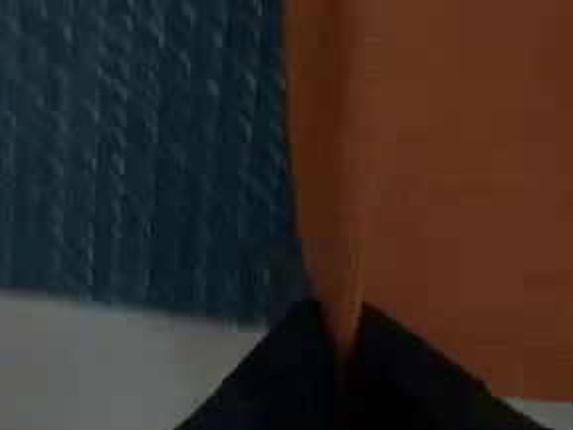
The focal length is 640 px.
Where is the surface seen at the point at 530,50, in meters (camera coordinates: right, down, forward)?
(0.047, -0.032, 0.126)

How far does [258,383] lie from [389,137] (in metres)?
0.072

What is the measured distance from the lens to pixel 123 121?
146mm

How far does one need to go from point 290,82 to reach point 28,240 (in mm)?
73

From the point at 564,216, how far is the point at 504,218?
1.1cm

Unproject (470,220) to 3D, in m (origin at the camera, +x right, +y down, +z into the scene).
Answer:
(0.037, 0.001, 0.131)

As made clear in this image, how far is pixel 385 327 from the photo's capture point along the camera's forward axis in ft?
0.298

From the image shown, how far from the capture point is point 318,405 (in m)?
0.068

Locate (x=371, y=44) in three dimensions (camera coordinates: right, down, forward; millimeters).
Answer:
(17, -34, 130)

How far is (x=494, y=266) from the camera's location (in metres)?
0.131

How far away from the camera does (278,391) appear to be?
0.071m

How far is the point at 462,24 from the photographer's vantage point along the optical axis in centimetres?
12.7

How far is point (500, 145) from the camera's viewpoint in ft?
0.422

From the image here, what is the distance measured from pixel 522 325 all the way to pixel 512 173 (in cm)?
3.1

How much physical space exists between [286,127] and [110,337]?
0.213 feet

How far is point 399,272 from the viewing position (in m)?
0.133

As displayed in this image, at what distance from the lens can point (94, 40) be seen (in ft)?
0.476

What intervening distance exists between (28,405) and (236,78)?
9.5 cm
